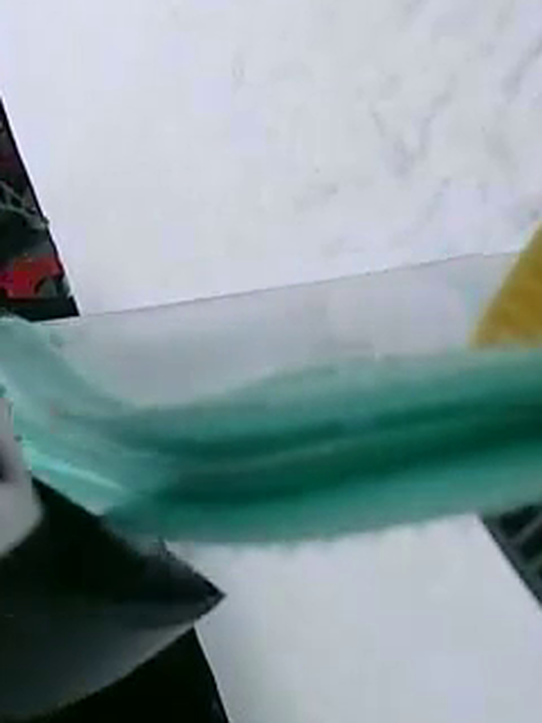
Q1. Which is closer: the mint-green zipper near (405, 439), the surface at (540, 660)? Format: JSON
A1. {"answer": "mint-green zipper near (405, 439)"}

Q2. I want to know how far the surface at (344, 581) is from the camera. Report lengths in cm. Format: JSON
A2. {"answer_cm": 42.9}

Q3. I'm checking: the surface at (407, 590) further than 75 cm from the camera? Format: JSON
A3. {"answer": false}

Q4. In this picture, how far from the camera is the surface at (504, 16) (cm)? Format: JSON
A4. {"answer_cm": 32.5}

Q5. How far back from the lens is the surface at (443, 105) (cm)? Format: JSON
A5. {"answer_cm": 35.0}

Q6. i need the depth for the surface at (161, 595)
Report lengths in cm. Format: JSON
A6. {"answer_cm": 11.6}

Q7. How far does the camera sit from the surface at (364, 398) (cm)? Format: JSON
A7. {"answer_cm": 12.0}

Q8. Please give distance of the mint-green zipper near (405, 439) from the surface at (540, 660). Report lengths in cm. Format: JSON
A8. {"answer_cm": 26.4}

